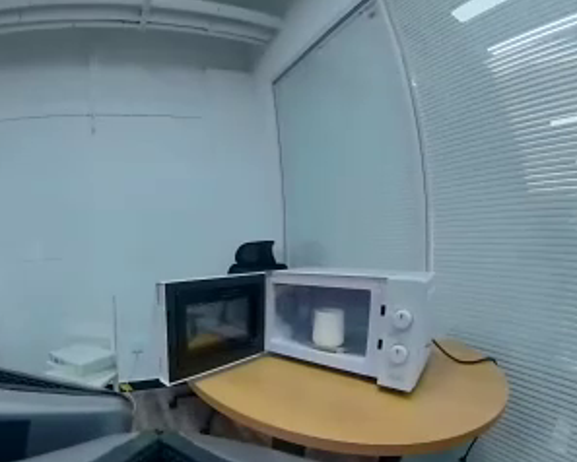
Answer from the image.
In this photo, of point (x=393, y=375) and point (x=78, y=363), the one closer to the camera is point (x=393, y=375).
Seen from the camera, the cup @ (x=327, y=325) lies at a depth of 0.8 meters.
The cup @ (x=327, y=325) and point (x=278, y=230) sit about 1.6 meters from each other.
As the crow flies, point (x=294, y=148) to point (x=393, y=375) is 1.9 meters.
Taking depth into account, point (x=185, y=117) and point (x=226, y=208) are 0.8 meters apart.
Along the camera's viewing axis, point (x=185, y=117) is 2.3 meters out.
In this image, the depth of point (x=294, y=148) is roughly 2.3 meters.
